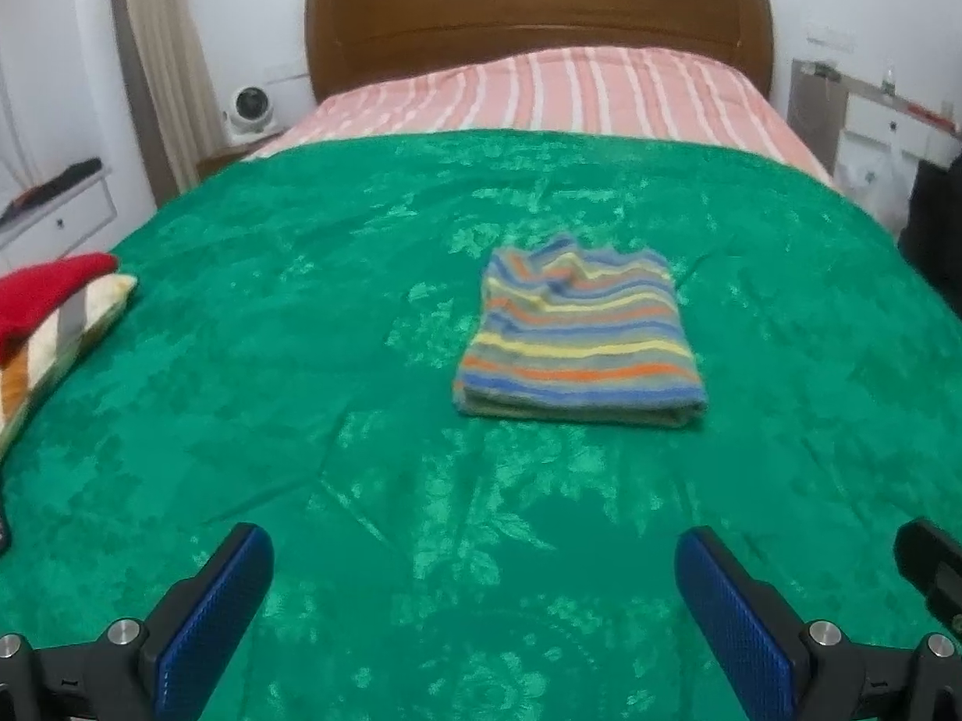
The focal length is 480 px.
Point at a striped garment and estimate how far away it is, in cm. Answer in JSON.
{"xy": [581, 336], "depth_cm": 38.4}
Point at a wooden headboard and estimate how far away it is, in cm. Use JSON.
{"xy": [539, 23], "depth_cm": 135.3}
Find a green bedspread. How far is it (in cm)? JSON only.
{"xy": [397, 383], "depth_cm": 38.1}
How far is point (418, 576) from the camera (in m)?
0.26
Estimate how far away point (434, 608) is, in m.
0.24
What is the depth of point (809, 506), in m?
0.26
